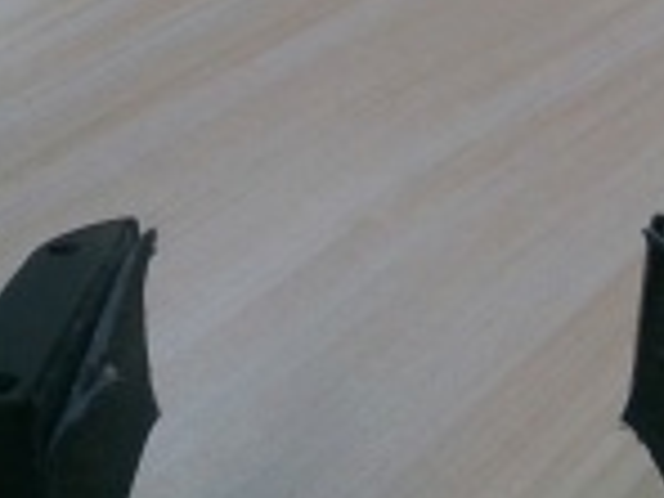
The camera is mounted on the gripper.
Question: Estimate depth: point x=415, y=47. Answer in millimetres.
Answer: 215 mm.

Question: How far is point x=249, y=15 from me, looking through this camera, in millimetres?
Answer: 209 mm.

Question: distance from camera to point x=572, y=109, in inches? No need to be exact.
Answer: 8 in.

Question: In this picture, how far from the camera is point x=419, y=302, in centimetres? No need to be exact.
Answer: 18 cm.

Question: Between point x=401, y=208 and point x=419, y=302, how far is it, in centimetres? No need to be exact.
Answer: 2 cm.

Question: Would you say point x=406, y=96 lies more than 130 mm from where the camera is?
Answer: Yes.

